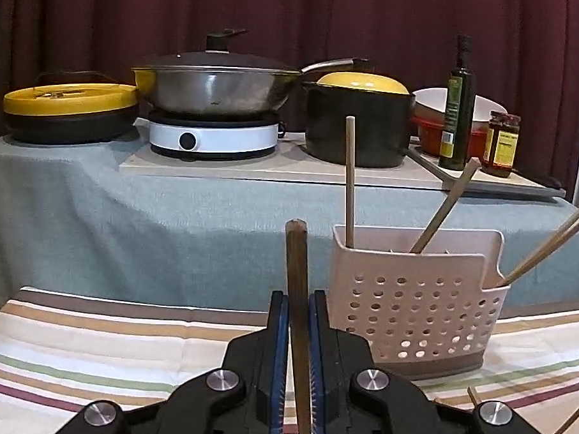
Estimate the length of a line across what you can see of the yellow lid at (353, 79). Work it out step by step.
Real span ≈ 15.9 cm
Edge pixels: (323, 76), (405, 86)
Apparent span = √((405 − 323)² + (86 − 76)²) = 83 px
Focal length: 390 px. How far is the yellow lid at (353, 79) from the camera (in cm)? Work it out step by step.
Depth = focal length × real span / apparent span = 390 × 15.9 / 83 = 74.7 cm
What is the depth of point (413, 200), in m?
0.649
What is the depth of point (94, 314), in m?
0.431
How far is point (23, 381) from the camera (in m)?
0.295
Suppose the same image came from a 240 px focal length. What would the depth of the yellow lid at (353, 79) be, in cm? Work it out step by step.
Depth = focal length × real span / apparent span = 240 × 15.9 / 83 = 46.0 cm
